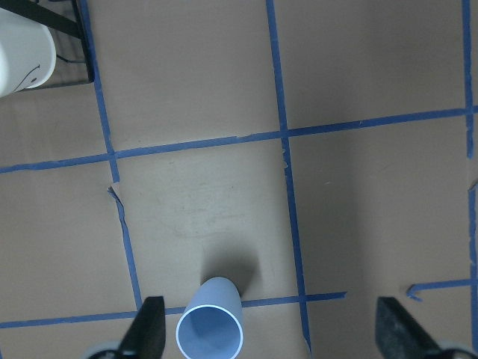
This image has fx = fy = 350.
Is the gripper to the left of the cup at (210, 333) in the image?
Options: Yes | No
No

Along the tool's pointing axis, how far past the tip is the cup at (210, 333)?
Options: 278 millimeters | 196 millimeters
278 millimeters

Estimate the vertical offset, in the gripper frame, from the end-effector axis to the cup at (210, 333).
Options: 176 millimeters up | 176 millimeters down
176 millimeters down

